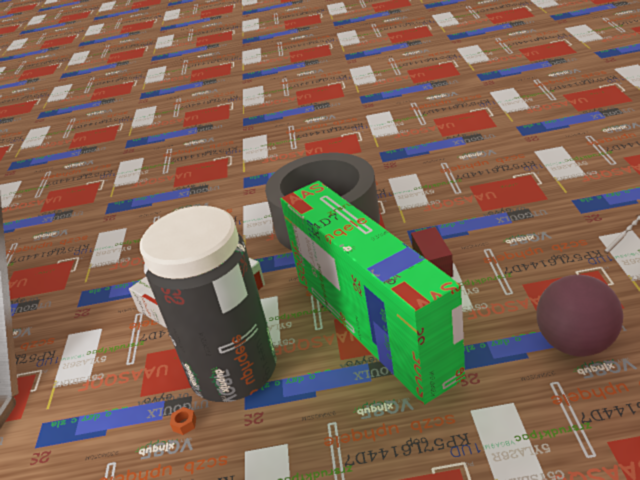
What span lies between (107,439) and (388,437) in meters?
0.202

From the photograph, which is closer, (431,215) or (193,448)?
(193,448)

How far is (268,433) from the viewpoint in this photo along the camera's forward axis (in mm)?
465

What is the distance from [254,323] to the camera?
46.6 centimetres

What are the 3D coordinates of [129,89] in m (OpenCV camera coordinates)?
(-0.293, -0.231, 1.030)

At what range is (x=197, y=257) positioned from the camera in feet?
1.361

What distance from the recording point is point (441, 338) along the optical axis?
438 millimetres

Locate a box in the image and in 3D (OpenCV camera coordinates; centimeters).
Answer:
(378, 290), at (3.9, 3.4, 44.5)

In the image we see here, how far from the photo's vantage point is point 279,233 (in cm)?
63.3

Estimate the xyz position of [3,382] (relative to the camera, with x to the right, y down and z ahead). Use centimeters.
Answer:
(-24.5, 11.0, 51.8)

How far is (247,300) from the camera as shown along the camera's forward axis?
0.453m

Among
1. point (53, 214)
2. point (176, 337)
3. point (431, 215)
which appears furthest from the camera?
point (53, 214)

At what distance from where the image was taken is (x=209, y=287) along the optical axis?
0.425m

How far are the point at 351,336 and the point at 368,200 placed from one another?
0.141 m

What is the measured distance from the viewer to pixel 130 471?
0.457 m

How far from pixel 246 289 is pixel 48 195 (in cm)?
44.9

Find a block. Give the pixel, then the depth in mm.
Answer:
[433,249], 560 mm

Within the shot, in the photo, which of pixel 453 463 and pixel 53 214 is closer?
pixel 453 463

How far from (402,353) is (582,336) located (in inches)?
4.69
